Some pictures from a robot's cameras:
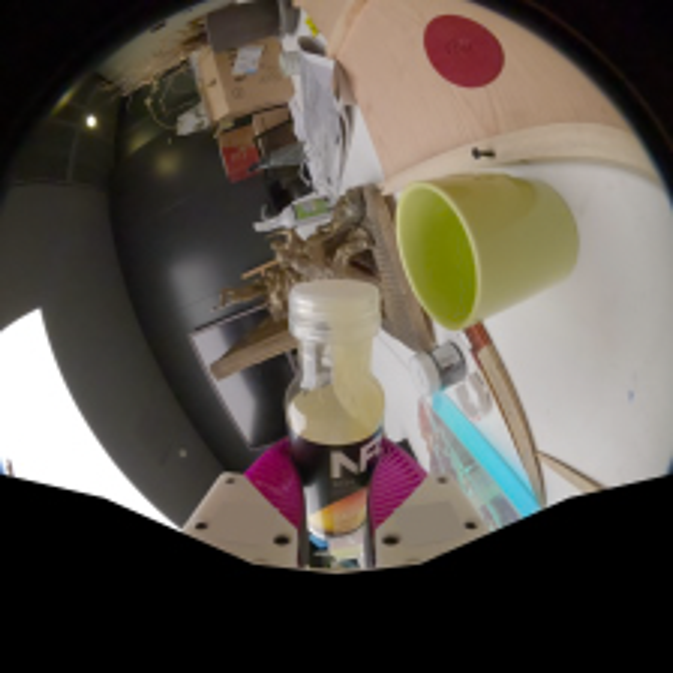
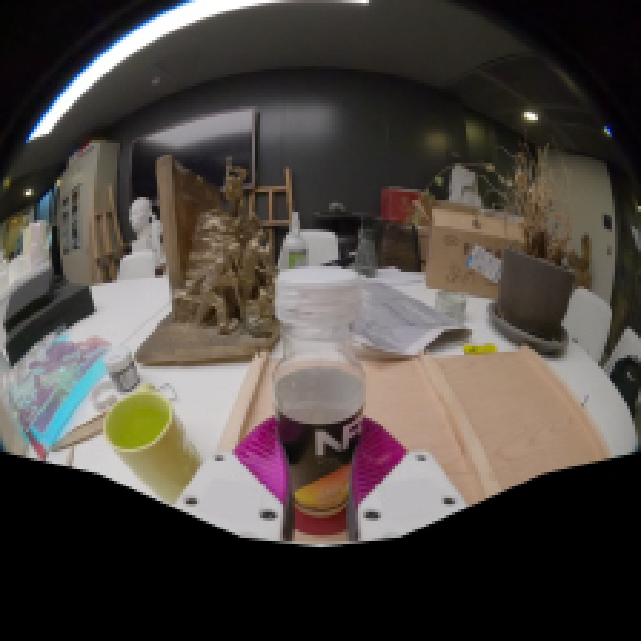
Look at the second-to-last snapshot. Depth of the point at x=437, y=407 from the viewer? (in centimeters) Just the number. 37.7
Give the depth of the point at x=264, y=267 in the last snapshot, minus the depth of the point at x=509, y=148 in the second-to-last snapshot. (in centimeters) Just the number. 51.9
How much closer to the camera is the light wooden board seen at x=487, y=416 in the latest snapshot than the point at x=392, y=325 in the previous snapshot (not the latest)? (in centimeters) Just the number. 19.8
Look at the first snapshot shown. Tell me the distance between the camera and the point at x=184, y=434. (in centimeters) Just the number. 236.8
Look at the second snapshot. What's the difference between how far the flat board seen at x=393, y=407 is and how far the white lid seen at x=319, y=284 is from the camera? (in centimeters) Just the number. 22.0
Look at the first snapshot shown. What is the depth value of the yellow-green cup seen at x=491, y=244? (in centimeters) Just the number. 8.3
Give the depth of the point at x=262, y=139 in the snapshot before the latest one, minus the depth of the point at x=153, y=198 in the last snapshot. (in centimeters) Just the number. -42.6
